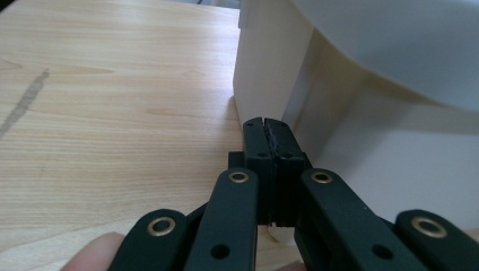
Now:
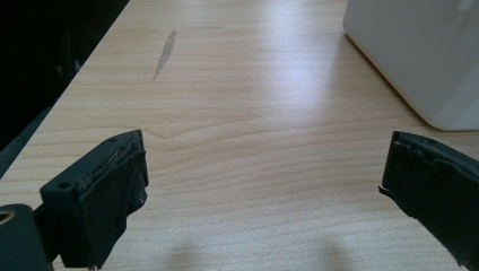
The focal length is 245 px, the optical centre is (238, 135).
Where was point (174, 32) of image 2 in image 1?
[46, 72]
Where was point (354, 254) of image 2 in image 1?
out of view
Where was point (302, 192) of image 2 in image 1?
out of view
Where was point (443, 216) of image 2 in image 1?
on the gripper
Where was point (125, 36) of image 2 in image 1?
out of view
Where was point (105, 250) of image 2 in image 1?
on the gripper
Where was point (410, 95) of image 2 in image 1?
hidden
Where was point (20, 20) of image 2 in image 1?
out of view
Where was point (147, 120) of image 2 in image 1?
out of view
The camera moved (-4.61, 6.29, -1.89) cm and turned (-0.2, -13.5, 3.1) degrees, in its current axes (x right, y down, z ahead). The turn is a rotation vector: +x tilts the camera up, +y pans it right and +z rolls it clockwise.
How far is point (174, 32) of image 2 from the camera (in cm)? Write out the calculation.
In image 1: (46, 72)
Lens distortion: small
With the camera's turn undone = (46, 72) rotated by (0.2, 13.5, -3.1) degrees = (123, 87)
Disparity in y = 87 - 32 = 55 px
Pixels from centre = 87 - 135 = -48 px
Depth = (focal length × move down - pixels from centre × move ahead) / disparity = (245 × 6.29 - (-48) × (-1.89)) / 55 = (1541.05 - 90.72) / 55 = 1450.33 / 55 = 26.4 cm
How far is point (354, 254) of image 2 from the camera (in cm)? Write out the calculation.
In image 1: out of view, so can't triangulate
Estimated depth ≈ 10.9 cm
